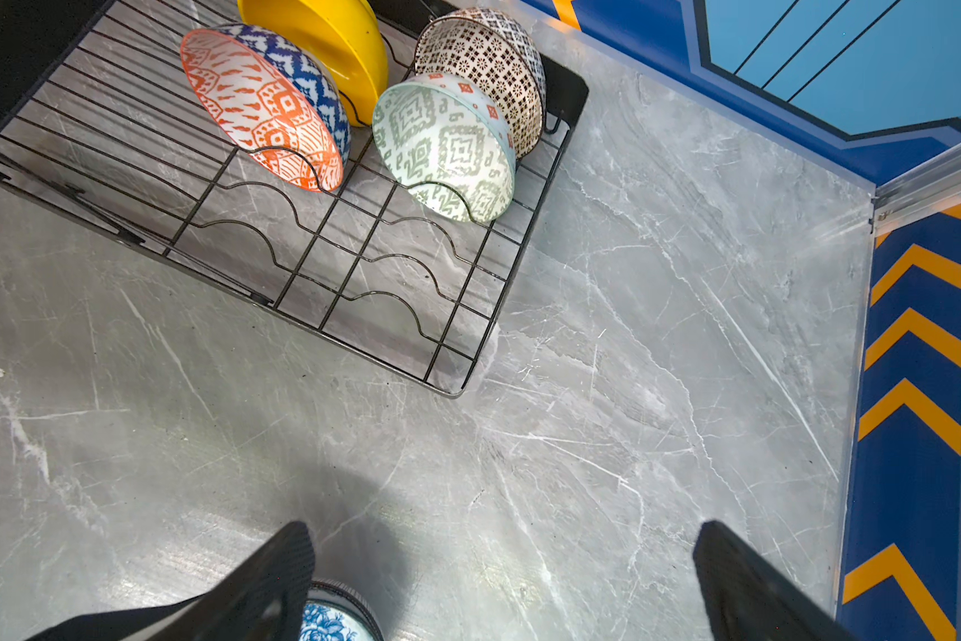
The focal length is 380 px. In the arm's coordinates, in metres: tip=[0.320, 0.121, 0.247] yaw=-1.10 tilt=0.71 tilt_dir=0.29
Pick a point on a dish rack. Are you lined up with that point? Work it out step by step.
Dish rack: pixel (390, 278)
Where the gripper would land if it went straight down: (461, 455)
Error right in the picture ~ -0.067 m
Error up in the picture ~ 0.140 m
Picture right, in the arm's axes = (cos(yaw), sin(yaw)) = (cos(-1.10), sin(-1.10)) = (0.454, -0.891)
Picture up, in the arm's axes = (-sin(yaw), cos(yaw)) = (0.891, 0.454)
Move = error right * picture right + error up * picture up = -0.067 * (0.454, -0.891) + 0.140 * (0.891, 0.454) = (0.094, 0.123) m
New position = tip + move = (0.320, 0.121) + (0.094, 0.123) = (0.414, 0.244) m
Length of the move = sqrt(0.094**2 + 0.123**2) = 0.155 m
Lined up (within 0.02 m)? 0.155 >= 0.02, so no
